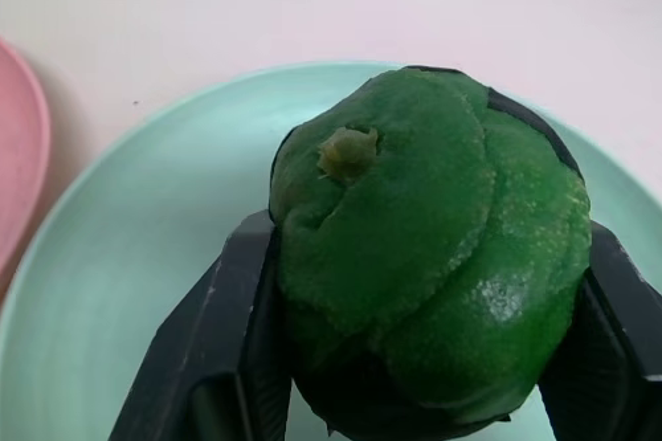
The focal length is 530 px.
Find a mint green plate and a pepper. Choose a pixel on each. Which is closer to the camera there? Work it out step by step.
Mint green plate: pixel (141, 224), depth ≈ 16.1 cm
Pepper: pixel (429, 204), depth ≈ 6.3 cm
Compare the depths: 6.3 < 16.1
Closer: pepper
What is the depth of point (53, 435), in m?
0.126
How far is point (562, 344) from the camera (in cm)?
7.1
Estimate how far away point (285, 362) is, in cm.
7.3
